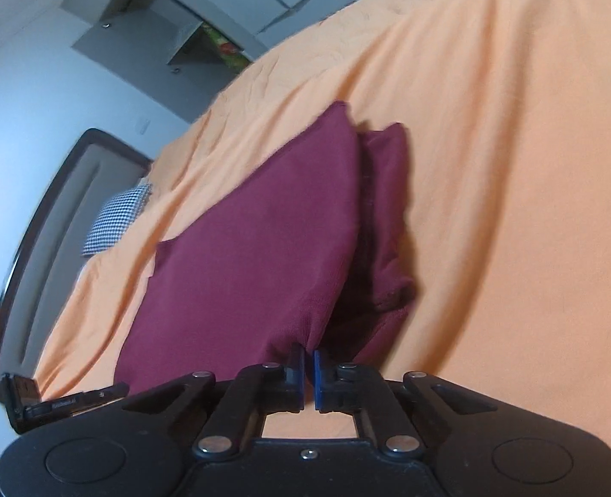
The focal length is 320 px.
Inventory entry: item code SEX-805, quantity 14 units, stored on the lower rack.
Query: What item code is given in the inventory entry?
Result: SEX-805
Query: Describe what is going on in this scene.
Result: A black gripper is holding or touching a folded maroon cloth that lies on a bed with a light orange cover. The view is tilted, with a headboard and a checkered pillow or cushion on the left. A pale wall and some grey furniture are in the background.
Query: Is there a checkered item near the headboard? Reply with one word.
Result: Yes
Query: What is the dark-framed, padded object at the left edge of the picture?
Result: A bed headboard
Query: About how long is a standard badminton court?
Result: About 13.4 metres
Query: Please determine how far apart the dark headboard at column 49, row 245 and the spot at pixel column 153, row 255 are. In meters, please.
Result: 1.45
